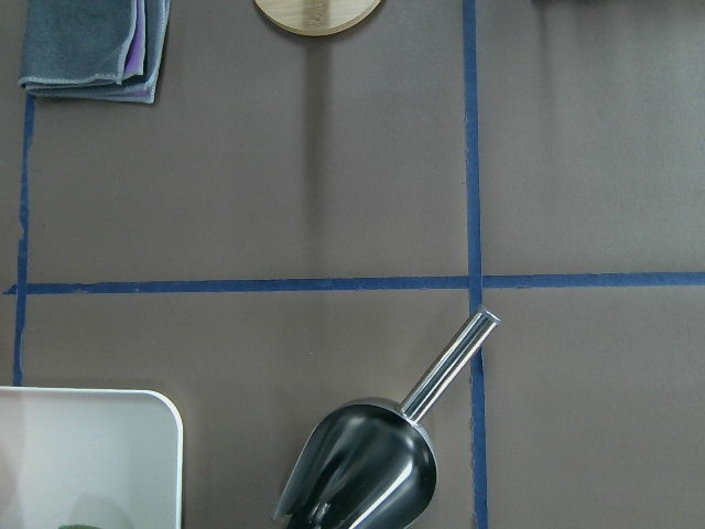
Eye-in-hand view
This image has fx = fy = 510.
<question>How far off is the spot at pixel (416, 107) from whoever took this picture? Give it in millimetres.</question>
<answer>Close to 423 millimetres.</answer>
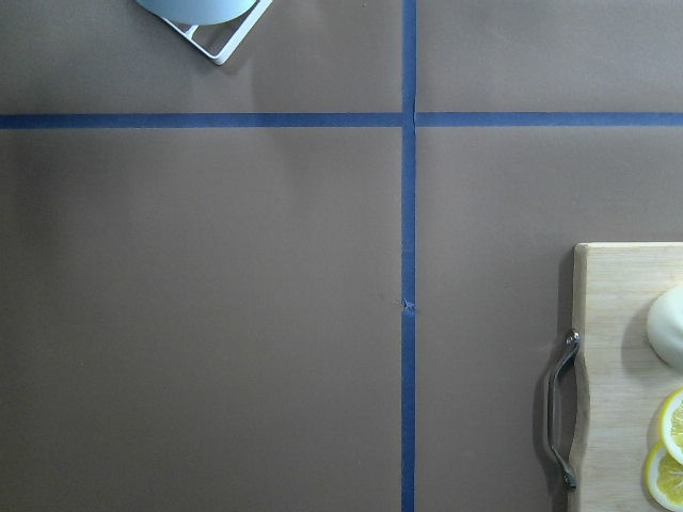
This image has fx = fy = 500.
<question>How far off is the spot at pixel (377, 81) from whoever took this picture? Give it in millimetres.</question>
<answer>Close to 350 millimetres.</answer>
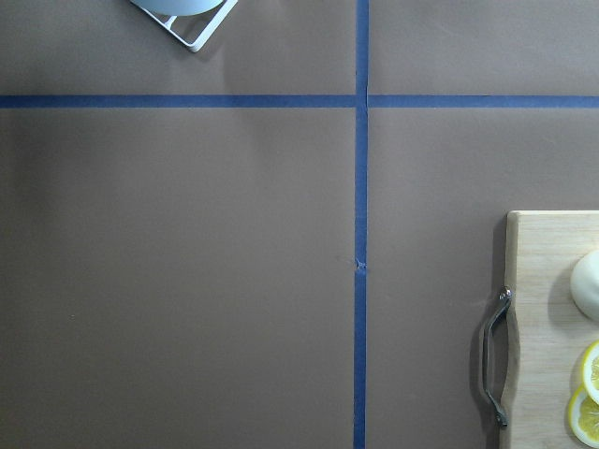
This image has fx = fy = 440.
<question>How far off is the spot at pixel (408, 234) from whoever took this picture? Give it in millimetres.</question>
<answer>Close to 357 millimetres.</answer>
